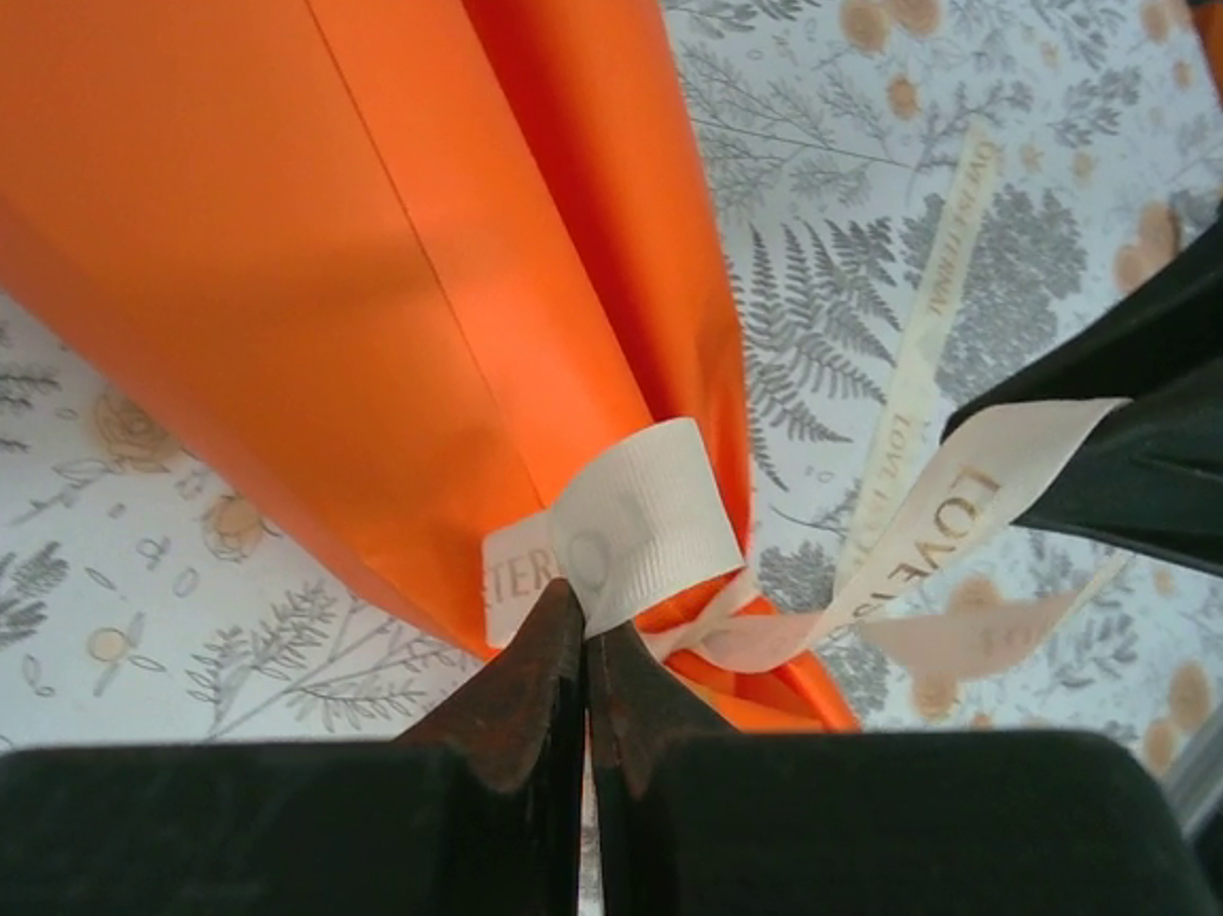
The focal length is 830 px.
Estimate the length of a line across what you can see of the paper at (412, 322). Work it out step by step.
Physical span: about 18.3 cm
Opposite edges: (45, 322), (738, 322)
Span in pixels = 738 - 45 = 693 px
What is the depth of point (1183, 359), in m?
0.198
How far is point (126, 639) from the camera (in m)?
0.232
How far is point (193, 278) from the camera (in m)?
0.171
